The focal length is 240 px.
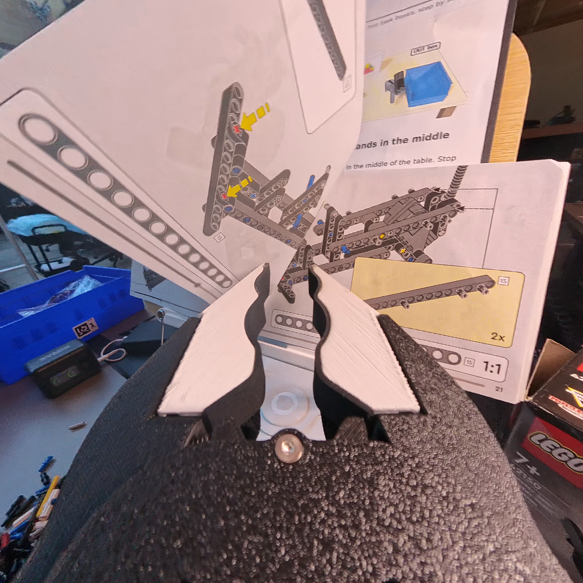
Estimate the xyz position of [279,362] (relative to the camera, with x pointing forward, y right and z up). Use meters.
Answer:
(0.400, -0.020, -0.116)

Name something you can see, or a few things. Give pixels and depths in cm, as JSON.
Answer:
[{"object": "lifted page", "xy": [177, 131], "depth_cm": 8.9}, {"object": "blue plastic bin", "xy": [59, 309], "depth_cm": 45.9}]

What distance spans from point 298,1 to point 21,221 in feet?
8.957

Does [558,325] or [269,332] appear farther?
[558,325]

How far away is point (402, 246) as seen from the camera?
152 millimetres

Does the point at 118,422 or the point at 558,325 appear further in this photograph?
the point at 558,325

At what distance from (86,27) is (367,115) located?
15.6 cm

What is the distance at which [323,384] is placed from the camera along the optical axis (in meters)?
0.071

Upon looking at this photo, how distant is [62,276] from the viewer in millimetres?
622

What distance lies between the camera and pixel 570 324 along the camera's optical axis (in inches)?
44.46

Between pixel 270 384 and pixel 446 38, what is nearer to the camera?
pixel 446 38

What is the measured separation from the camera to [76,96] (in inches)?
2.69

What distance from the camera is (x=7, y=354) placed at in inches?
15.97

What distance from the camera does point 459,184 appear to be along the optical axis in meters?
0.140

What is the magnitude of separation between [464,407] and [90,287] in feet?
2.373

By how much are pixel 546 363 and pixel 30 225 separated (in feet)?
8.956

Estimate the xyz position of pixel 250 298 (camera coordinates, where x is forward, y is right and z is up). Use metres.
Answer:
(0.104, -0.018, -0.003)

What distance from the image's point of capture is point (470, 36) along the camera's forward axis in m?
0.141
